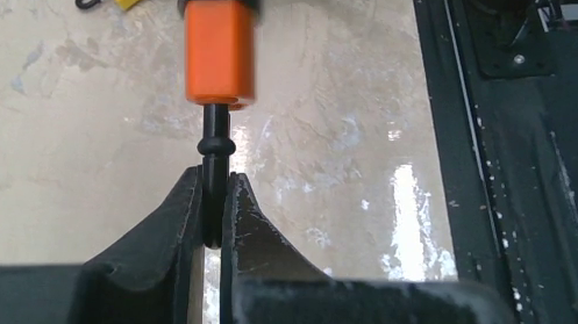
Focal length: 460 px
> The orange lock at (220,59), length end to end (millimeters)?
close to 26mm
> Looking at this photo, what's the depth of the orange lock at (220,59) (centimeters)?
Approximately 11.6cm.
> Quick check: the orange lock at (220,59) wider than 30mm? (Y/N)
N
